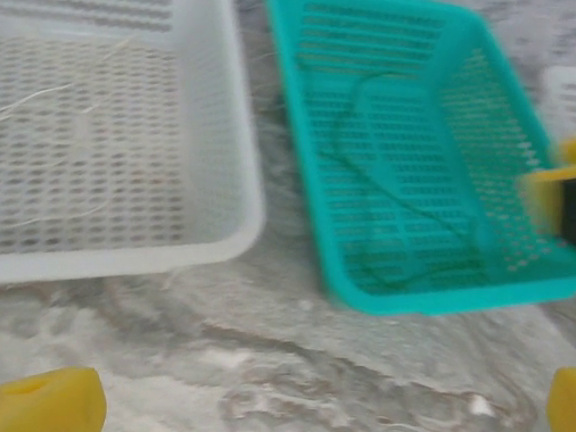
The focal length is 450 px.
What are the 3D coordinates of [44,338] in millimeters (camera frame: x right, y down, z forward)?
(-176, 89, 333)

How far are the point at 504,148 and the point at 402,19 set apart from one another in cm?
18.4

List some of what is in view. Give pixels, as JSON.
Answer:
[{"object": "pale grey wire", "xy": [39, 92]}]

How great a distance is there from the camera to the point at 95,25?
18.91 inches

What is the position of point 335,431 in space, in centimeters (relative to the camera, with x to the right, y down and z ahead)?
(3.7, 16.9, 34.2)

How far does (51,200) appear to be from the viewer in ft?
1.254

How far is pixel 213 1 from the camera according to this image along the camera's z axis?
1.383 feet

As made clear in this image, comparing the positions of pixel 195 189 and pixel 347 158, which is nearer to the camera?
pixel 195 189

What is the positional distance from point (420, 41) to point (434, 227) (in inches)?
8.95

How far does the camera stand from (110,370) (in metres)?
0.331

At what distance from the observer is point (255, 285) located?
389 mm

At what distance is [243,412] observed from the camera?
13.21 inches

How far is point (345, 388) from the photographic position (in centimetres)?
36.1

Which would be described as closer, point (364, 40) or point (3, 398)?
point (3, 398)

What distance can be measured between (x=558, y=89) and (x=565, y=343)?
0.294 m

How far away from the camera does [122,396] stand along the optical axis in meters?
0.324

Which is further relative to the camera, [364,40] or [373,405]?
[364,40]

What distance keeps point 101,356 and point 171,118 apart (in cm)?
23.4
